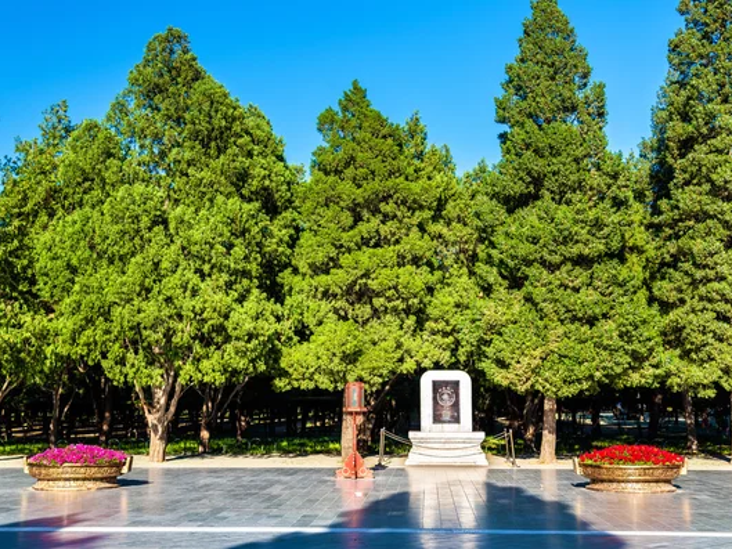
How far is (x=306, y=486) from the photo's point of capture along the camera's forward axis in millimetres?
20085

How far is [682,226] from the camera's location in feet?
93.7

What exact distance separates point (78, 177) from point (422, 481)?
18143 millimetres

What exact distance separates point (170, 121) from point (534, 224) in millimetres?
14772

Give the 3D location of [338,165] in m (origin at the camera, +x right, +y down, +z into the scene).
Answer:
(-1.06, -4.18, 30.13)

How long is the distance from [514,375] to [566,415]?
4196cm

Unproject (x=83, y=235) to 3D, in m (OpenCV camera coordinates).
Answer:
(-9.92, -1.36, 27.72)

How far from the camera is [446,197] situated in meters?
31.1

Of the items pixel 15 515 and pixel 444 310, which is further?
pixel 444 310

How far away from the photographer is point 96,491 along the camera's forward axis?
1861 cm

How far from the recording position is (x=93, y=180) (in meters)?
30.6

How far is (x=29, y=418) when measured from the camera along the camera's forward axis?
50.6 metres

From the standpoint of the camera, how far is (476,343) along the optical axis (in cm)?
2778

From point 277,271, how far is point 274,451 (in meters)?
7.34

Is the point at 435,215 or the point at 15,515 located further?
the point at 435,215

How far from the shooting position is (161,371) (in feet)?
87.5

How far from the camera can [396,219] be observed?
29776 mm

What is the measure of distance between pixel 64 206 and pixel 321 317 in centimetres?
1132

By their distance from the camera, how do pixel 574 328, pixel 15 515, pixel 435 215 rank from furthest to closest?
pixel 435 215 > pixel 574 328 > pixel 15 515

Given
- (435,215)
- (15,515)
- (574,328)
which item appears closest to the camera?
(15,515)

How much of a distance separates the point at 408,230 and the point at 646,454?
45.4 ft

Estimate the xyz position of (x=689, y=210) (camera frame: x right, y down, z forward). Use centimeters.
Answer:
(1161, -228, 2817)

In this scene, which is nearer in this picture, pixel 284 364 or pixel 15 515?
pixel 15 515
